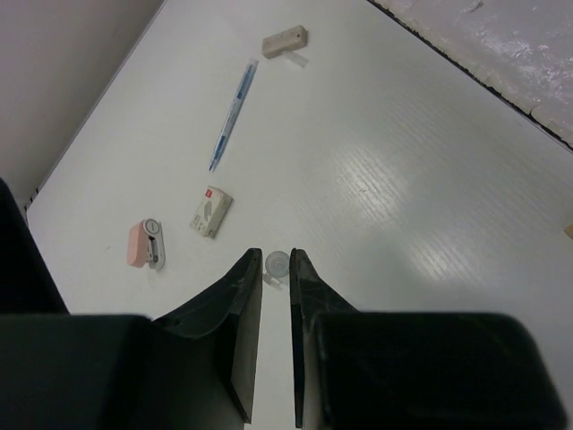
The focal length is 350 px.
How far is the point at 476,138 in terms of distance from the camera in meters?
0.28

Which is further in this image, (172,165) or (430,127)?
(172,165)

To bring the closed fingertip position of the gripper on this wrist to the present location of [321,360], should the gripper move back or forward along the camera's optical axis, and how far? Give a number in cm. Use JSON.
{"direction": "back", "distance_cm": 11.4}

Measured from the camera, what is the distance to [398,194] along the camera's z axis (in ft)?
0.99

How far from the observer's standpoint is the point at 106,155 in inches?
23.14

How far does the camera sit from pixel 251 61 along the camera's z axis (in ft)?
1.41

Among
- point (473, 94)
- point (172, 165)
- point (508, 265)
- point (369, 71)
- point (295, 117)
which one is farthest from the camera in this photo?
point (172, 165)

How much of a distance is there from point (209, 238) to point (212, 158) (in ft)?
0.33

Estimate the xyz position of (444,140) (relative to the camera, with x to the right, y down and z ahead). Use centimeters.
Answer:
(12.9, -6.6, 28.9)

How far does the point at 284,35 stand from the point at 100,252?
41.6 cm

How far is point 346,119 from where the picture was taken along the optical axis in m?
0.34

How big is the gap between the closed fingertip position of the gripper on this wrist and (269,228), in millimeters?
223

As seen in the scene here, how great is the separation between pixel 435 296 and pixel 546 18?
8.90 inches

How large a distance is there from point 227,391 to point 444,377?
54 mm

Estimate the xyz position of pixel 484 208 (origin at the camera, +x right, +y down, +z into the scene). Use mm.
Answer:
(149, -9, 264)

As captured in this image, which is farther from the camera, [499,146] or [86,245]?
[86,245]

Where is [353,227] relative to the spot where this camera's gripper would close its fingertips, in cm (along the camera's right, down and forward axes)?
(6.4, -0.9, 17.0)

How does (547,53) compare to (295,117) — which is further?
(295,117)

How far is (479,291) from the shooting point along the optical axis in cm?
25.6

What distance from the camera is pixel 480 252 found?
0.856ft

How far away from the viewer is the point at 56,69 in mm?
655

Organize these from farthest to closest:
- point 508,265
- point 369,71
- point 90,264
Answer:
point 90,264 > point 369,71 > point 508,265

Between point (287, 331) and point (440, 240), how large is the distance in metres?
0.16

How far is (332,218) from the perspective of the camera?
33.3 cm

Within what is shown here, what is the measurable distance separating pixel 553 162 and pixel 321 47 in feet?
0.81

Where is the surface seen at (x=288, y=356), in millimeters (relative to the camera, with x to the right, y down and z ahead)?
(0, 130, 332)

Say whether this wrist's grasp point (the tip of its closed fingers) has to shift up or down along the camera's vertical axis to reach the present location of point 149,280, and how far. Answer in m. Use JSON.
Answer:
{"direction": "down", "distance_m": 0.065}
